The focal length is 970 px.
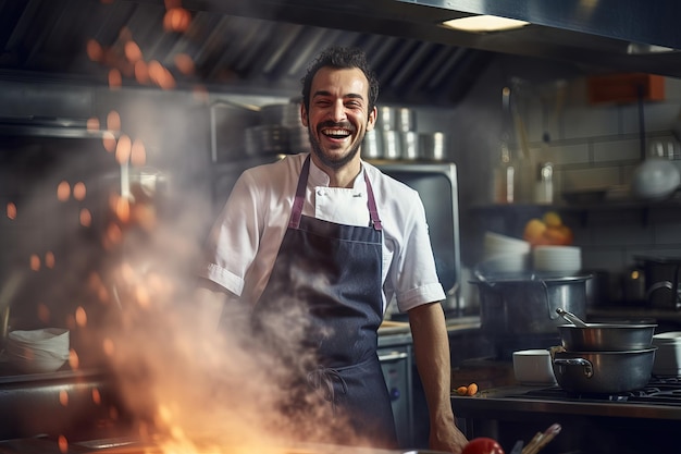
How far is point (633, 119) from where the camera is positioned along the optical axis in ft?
17.9

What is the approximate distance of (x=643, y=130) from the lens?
17.7 ft

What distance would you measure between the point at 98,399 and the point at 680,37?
96.4 inches

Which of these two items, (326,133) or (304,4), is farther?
(326,133)

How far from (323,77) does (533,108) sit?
10.7 feet

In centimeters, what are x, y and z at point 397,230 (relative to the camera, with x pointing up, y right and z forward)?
(-1, 18, 301)

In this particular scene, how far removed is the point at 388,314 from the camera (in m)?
4.95

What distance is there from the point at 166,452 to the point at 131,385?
1.99 meters

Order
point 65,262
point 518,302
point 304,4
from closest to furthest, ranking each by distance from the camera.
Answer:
point 304,4
point 518,302
point 65,262

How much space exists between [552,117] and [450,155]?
652mm

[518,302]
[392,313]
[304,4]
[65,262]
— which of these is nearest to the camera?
[304,4]

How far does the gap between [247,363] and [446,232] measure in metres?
2.55

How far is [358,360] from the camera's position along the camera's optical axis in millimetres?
2893

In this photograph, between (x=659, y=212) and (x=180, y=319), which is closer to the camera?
(x=180, y=319)

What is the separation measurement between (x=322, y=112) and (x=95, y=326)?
1.75 metres

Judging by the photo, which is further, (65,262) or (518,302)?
(65,262)

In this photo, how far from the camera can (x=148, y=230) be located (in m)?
4.44

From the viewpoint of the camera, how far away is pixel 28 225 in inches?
164

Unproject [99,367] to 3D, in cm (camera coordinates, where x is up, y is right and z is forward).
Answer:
(-54, -93, 375)

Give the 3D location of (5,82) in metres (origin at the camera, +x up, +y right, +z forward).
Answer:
(0.63, -1.45, 4.22)

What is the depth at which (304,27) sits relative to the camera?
484cm

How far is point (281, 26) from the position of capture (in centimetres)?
477

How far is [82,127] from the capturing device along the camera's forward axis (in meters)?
3.85
